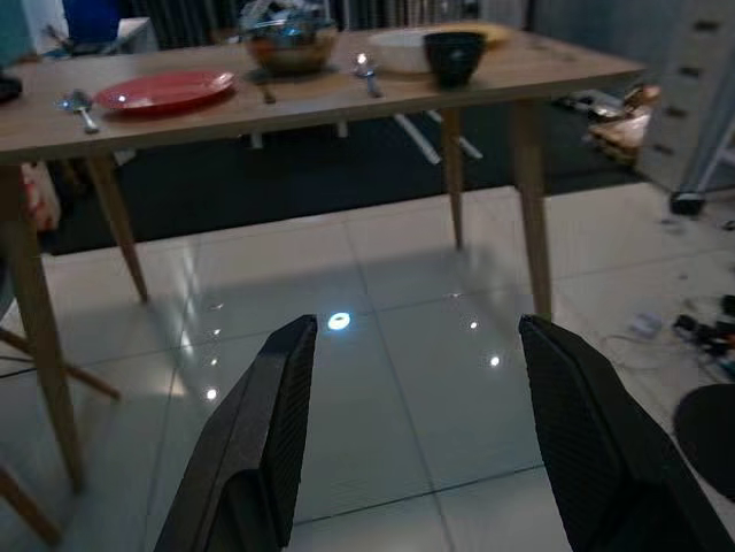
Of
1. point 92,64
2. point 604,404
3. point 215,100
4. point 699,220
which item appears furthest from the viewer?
point 699,220

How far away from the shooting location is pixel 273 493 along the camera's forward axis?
0.071 metres

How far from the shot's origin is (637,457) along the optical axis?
70mm

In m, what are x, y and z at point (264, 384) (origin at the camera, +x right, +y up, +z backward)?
(-0.017, -0.019, -0.079)

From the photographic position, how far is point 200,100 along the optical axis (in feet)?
2.119

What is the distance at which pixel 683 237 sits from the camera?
1526 millimetres

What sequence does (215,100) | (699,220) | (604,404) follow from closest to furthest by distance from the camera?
(604,404) < (215,100) < (699,220)

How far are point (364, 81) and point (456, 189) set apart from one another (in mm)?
693

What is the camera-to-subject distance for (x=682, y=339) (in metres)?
1.152

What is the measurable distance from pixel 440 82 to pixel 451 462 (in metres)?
0.702

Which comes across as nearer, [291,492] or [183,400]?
[291,492]

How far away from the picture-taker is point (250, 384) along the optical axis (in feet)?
0.264

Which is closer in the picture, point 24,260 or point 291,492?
point 291,492

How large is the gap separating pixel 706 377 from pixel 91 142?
1267 millimetres

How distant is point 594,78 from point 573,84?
3.4cm

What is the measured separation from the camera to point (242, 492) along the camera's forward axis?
0.067 meters

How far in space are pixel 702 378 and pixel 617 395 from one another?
122.4cm

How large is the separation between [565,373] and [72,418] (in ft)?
3.267

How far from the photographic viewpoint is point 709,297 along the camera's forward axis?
1277 millimetres

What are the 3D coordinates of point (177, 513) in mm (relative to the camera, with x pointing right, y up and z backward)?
(-26, -33, -63)

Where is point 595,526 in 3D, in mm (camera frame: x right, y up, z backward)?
(37, -41, -75)

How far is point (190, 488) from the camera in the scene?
0.066m

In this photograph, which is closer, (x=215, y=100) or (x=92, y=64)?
(x=215, y=100)
